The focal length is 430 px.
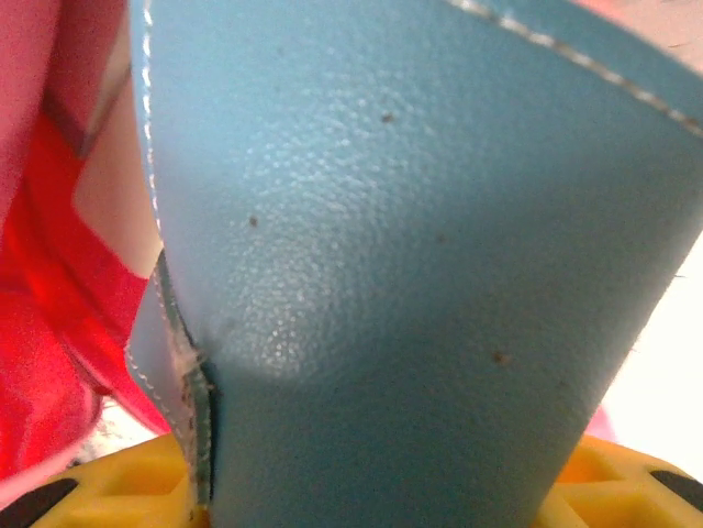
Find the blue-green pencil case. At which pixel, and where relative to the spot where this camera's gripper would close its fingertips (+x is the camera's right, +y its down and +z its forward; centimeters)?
(416, 241), offset (0.5, -3.8, -4.7)

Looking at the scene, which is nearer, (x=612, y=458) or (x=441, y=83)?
(x=441, y=83)

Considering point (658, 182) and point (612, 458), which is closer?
point (658, 182)

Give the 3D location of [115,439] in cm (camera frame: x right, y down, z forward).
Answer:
(-21.0, 15.4, 37.3)

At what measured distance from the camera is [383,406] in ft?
0.163

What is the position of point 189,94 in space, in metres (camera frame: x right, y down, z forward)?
(-0.019, -0.019, 0.048)

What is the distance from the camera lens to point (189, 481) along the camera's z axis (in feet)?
0.204

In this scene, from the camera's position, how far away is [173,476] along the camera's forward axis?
71 millimetres

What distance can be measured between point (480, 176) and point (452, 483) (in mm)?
36

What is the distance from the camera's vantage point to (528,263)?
0.155 feet

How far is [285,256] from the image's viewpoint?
49 millimetres

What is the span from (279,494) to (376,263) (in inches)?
1.27

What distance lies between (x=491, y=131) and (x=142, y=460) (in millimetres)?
72

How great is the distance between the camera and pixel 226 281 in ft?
0.174

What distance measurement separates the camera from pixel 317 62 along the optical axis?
0.142 feet

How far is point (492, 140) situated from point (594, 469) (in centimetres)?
5.5

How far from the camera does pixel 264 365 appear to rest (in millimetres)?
52
